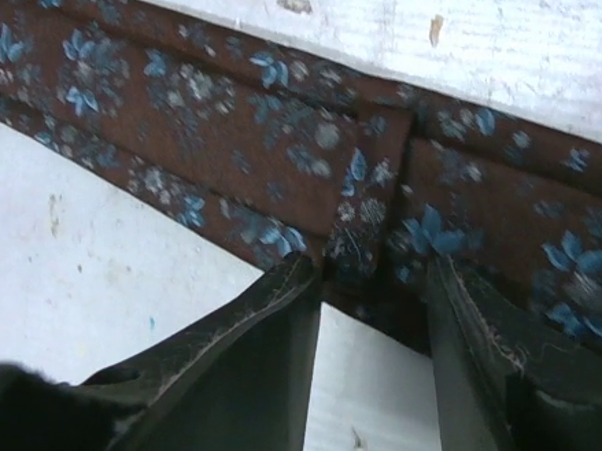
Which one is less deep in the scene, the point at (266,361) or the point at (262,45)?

The point at (266,361)

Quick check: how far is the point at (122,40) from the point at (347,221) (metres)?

0.093 meters

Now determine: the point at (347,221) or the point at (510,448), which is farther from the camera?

The point at (347,221)

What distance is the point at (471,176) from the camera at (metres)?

0.138 meters

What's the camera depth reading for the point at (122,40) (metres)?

0.188 meters

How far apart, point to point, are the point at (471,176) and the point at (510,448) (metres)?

0.086 meters

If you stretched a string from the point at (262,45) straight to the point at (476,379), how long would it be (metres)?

0.117 meters

